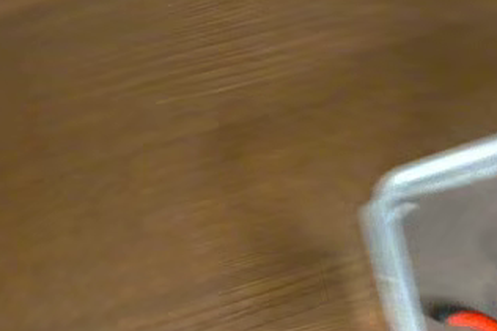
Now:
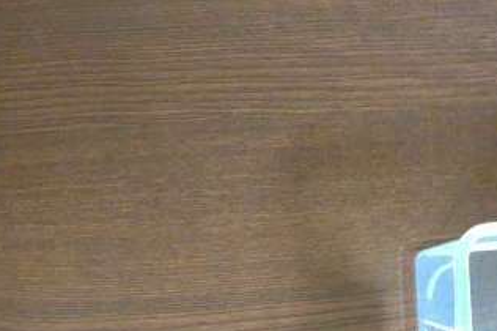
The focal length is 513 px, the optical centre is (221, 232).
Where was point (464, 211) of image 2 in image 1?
[404, 156]
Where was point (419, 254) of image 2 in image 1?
[361, 210]
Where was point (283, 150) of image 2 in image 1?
[210, 133]
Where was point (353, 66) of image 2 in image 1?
[263, 34]
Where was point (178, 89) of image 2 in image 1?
[94, 94]
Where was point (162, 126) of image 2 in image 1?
[87, 135]
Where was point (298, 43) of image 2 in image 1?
[203, 22]
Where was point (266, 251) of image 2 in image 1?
[213, 237]
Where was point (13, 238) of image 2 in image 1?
out of view
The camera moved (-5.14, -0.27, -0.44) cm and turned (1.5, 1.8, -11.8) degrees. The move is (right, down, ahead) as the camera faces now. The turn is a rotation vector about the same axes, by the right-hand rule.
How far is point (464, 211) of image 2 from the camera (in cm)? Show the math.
Same point in image 1: (404, 156)
Lens distortion: small
With the camera's turn undone = (404, 156) rotated by (-1.5, -1.8, 11.8) degrees = (396, 207)
Parallax in x = 396 - 464 = -68 px
Pixels from centre = 396 - 221 = 175 px
Depth = (focal length * move right - pixels from centre * move ahead) / parallax = (513 * (-5.14) - 175 * (-0.44)) / (-68) = (-2636.82 - (-77)) / (-68) = -2559.82 / (-68) = 37.6 cm
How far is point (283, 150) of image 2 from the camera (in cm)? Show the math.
Same point in image 1: (210, 133)
Lens distortion: small
With the camera's turn undone = (210, 133) rotated by (-1.5, -1.8, 11.8) degrees = (213, 145)
Parallax in x = 213 - 283 = -70 px
Pixels from centre = 213 - 221 = -8 px
Depth = (focal length * move right - pixels from centre * move ahead) / parallax = (513 * (-5.14) - (-8) * (-0.44)) / (-70) = (-2636.82 - 3.52) / (-70) = -2640.34 / (-70) = 37.7 cm
